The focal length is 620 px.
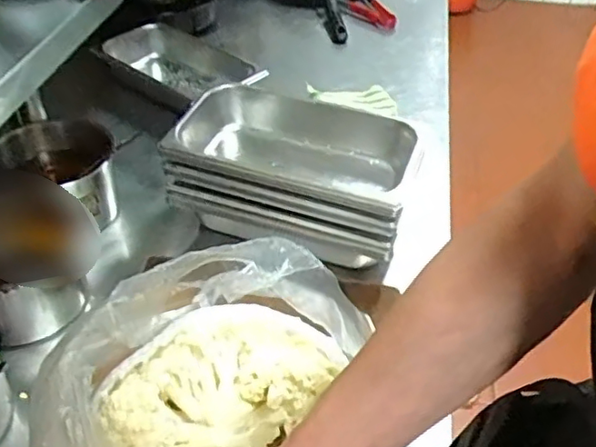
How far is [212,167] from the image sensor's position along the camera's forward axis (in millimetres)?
798

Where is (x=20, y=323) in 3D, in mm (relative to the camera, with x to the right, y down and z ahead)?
(-332, 120, 745)

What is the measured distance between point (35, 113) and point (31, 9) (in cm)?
14.3

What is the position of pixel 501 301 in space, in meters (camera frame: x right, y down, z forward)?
(0.122, 0.046, 0.374)

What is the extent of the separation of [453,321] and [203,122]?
0.61 meters

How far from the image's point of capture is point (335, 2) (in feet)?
5.05

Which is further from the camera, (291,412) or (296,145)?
(296,145)

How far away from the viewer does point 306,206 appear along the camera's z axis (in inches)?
30.95

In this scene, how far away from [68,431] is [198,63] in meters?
0.95

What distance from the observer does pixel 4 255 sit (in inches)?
31.85

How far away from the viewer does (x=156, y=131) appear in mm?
1068

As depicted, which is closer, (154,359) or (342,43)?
(154,359)

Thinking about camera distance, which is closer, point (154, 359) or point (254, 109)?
point (154, 359)

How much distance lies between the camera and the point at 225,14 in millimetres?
1465

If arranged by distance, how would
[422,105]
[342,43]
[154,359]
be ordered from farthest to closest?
[342,43], [422,105], [154,359]

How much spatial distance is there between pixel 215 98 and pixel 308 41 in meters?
0.57

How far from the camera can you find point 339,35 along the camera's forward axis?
4.652ft

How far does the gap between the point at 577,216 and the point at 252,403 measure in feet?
1.03

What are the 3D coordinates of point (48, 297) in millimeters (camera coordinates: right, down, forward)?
(-307, 91, 765)

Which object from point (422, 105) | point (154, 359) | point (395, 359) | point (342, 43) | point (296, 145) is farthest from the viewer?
point (342, 43)

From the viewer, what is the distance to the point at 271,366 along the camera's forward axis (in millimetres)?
541

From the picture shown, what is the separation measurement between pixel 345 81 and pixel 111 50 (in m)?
0.47

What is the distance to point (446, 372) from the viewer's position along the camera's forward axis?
37.8 centimetres
